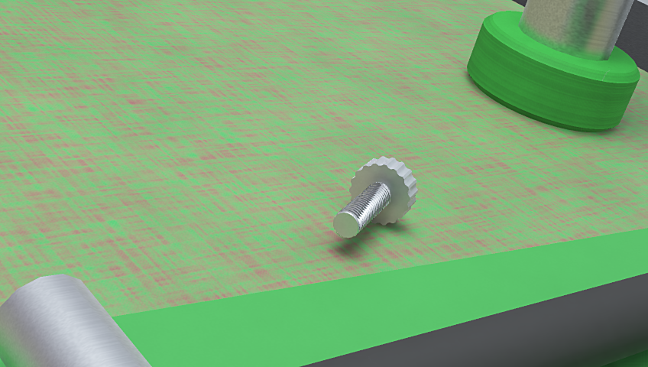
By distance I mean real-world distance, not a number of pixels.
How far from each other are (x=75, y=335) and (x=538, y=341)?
0.133m

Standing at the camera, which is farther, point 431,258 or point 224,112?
point 224,112

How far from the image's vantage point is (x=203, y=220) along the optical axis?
1.149ft

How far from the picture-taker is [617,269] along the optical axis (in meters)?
0.407

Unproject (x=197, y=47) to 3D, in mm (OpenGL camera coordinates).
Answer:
(-61, 65, -495)

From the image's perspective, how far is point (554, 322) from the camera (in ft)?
0.996

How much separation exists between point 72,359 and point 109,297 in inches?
2.66

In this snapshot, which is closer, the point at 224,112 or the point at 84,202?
the point at 84,202

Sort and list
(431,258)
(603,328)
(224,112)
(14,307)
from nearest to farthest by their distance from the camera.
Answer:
(14,307) < (603,328) < (431,258) < (224,112)

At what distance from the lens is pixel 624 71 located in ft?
1.775

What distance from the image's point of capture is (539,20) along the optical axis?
21.36 inches

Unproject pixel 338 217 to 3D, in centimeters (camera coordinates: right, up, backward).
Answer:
(0.5, -1.2, -35.0)

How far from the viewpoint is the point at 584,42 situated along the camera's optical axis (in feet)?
1.757

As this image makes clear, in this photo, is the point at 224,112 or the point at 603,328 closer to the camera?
the point at 603,328

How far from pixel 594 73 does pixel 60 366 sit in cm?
37.0

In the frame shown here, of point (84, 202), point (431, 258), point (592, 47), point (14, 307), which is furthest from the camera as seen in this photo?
point (592, 47)

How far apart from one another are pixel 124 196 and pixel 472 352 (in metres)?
0.136

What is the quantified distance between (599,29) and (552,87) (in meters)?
0.041

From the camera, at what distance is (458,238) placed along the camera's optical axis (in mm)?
393

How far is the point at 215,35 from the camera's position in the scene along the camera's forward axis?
0.517 metres

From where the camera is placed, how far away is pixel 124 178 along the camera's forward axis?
0.361m

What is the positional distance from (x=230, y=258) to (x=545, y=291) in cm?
11.9

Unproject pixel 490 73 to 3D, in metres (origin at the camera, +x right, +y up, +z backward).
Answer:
(0.089, 0.059, -0.546)
